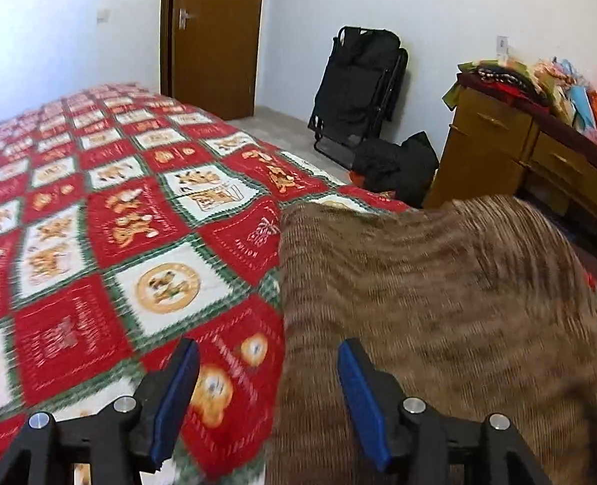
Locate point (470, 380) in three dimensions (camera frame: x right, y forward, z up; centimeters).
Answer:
(8.5, 12.1, -6.4)

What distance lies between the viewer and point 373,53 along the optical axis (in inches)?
61.60

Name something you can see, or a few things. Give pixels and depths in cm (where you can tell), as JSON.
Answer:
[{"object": "wooden dresser", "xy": [539, 161]}, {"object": "brown door", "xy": [213, 16], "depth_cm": 186.7}, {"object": "brown striped knit garment", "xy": [439, 321], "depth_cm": 15.2}, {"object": "black folded chair", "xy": [359, 91], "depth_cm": 168.7}]

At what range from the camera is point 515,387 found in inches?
4.40

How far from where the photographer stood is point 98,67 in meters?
1.571

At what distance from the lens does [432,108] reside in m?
1.531

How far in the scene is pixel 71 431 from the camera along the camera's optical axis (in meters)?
0.052

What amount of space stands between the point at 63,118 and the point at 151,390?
0.866 metres

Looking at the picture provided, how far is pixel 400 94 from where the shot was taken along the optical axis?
1651mm

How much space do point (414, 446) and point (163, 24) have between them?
100.72 inches

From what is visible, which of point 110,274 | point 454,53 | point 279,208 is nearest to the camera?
point 110,274

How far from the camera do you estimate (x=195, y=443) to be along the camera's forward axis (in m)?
0.134

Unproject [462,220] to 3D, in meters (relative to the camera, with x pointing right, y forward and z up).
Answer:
(0.122, 0.205, 0.018)

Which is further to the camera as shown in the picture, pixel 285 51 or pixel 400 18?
pixel 285 51

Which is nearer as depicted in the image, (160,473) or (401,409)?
(401,409)

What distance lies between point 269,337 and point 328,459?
8.8 centimetres

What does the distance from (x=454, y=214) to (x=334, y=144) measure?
189.1 centimetres

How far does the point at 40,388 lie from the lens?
135 millimetres
